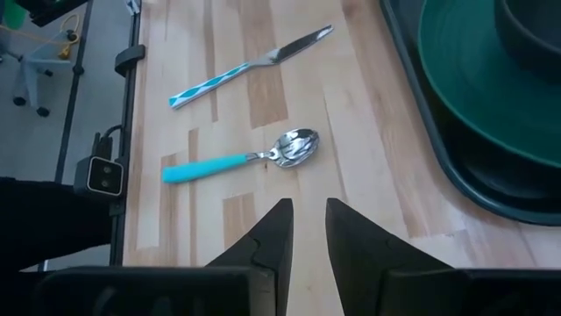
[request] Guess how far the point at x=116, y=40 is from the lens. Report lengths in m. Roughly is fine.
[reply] It's about 2.00 meters away.
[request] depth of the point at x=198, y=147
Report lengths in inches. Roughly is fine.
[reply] It's 14 inches away.
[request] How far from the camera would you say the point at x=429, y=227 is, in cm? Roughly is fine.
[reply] That's 24 centimeters.
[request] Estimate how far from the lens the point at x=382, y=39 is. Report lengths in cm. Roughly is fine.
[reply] Maybe 31 centimeters.
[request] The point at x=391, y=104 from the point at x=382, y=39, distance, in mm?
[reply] Best guess: 80 millimeters.
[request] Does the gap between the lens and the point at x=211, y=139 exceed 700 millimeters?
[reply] nope
